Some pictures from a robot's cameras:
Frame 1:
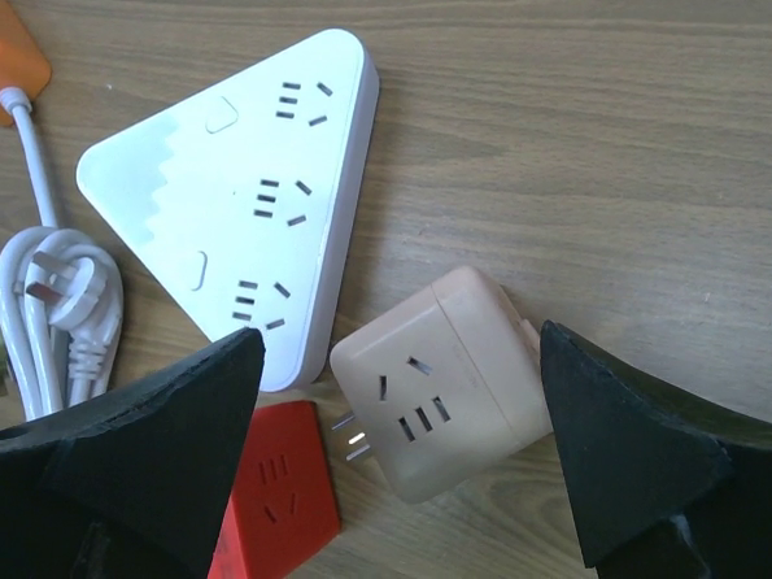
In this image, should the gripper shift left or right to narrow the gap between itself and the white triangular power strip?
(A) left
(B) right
A
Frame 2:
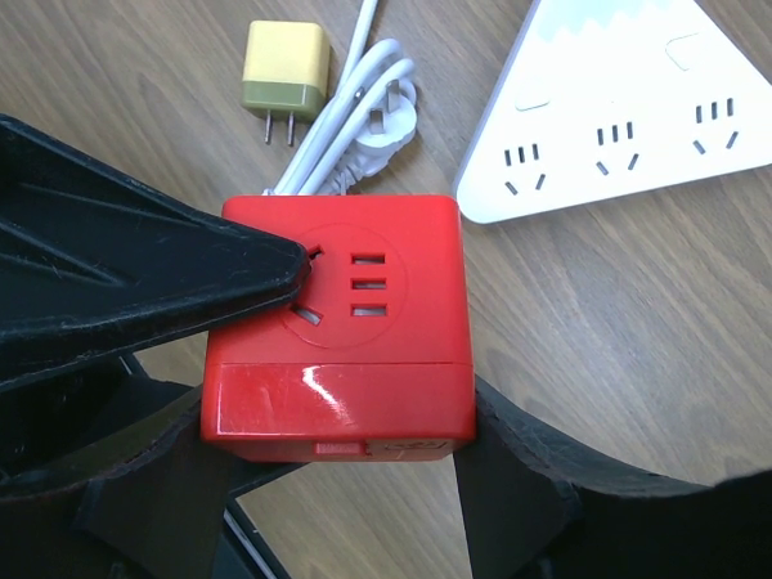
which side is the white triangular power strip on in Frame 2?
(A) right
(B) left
A
